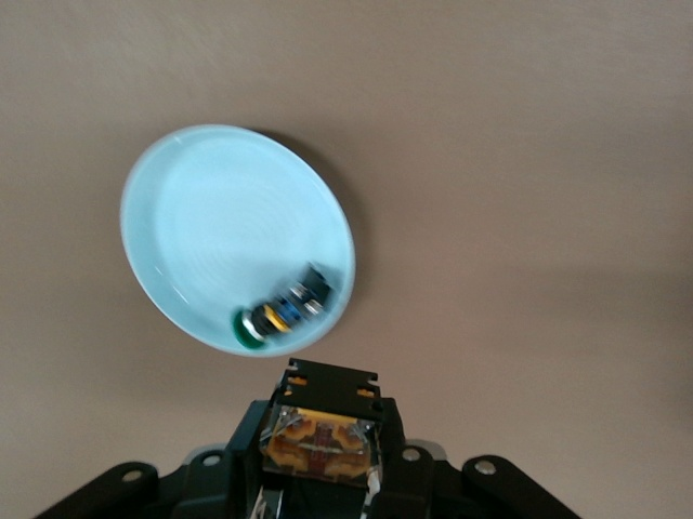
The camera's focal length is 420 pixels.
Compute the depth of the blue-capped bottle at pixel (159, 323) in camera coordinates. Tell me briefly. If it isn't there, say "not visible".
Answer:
not visible
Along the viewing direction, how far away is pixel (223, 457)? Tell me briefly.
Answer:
116 millimetres from the camera.
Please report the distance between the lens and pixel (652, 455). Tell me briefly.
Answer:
Around 343 millimetres.
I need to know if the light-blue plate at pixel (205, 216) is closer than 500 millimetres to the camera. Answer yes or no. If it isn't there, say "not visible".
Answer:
yes
